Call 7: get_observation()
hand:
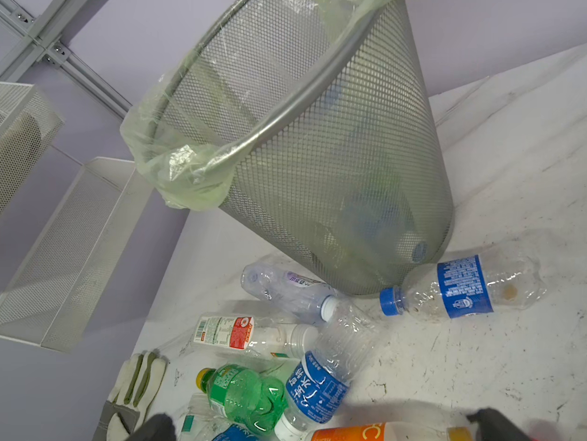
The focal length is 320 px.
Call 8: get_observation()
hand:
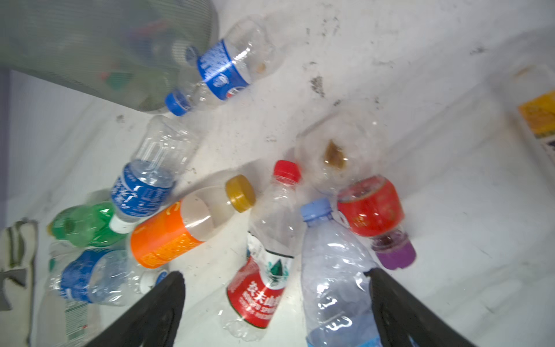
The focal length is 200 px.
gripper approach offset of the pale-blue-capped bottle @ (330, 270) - 5.6 cm
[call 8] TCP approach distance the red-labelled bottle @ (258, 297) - 4.6 cm
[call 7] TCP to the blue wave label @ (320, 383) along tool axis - 18.1 cm
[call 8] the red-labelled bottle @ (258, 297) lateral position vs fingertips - 1.3 cm to the left
